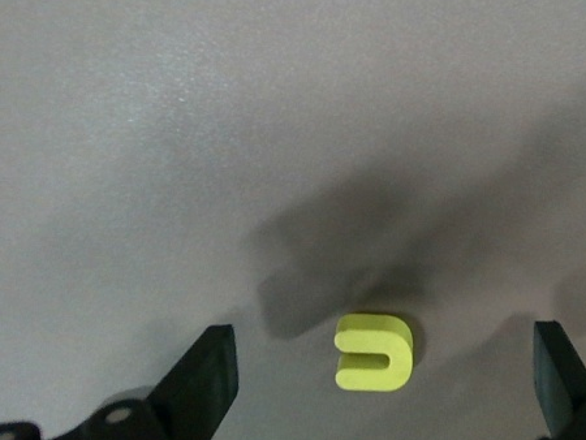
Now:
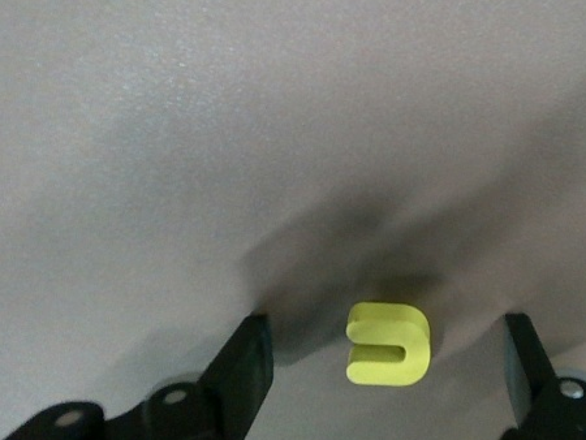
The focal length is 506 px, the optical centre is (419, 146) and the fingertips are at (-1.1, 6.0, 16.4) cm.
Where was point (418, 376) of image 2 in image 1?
[402, 382]
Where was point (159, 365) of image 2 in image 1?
[153, 359]
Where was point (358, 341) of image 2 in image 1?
[346, 350]
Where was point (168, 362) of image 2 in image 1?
[161, 356]
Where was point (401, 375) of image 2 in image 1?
[387, 381]
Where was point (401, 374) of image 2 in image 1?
[387, 380]
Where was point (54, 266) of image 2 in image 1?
[65, 283]
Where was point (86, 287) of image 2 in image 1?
[95, 302]
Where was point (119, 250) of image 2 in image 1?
[125, 267]
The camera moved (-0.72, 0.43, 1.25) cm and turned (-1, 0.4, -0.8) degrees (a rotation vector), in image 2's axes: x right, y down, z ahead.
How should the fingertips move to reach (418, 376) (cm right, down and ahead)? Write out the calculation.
In image 1: (402, 382)
Lens distortion: small
Corrected for the turn = (402, 382) rotated by (1, -0.4, 0.8) degrees = (395, 371)
Parallax in x = 395 - 418 = -23 px
Pixels from centre = 395 - 419 = -24 px
Depth = (focal length * move right - pixels from centre * move ahead) / parallax = (506 * (-0.72) - (-24) * 1.25) / (-23) = (-364.32 - (-30)) / (-23) = -334.32 / (-23) = 14.5 cm
Right of the camera = (x - centre x) * depth / focal length = (418 - 419) * 14.5 / 506 = 0.0 cm
Down from the camera = (y - centre y) * depth / focal length = (376 - 146) * 14.5 / 506 = 6.6 cm
Offset = (right, down, depth) - fingertips = (0.0, 6.6, 14.5) - (-1.1, 6.0, 16.4) = (1.1, 0.6, -1.9) cm
Would closing now pinch that exact spot? yes
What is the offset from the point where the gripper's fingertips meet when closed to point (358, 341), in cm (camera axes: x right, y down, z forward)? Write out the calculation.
In image 1: (346, 350)
Lens distortion: small
Corrected for the turn = (346, 350) rotated by (1, -0.4, 0.8) degrees = (340, 339)
Parallax in x = 340 - 358 = -18 px
Pixels from centre = 340 - 419 = -79 px
Depth = (focal length * move right - pixels from centre * move ahead) / parallax = (506 * (-0.72) - (-79) * 1.25) / (-18) = (-364.32 - (-98.75)) / (-18) = -265.57 / (-18) = 14.8 cm
Right of the camera = (x - centre x) * depth / focal length = (358 - 419) * 14.8 / 506 = -1.8 cm
Down from the camera = (y - centre y) * depth / focal length = (341 - 146) * 14.8 / 506 = 5.7 cm
Offset = (right, down, depth) - fingertips = (-1.8, 5.7, 14.8) - (-1.1, 6.0, 16.4) = (-0.7, -0.3, -1.6) cm
Would closing now pinch that exact spot? yes
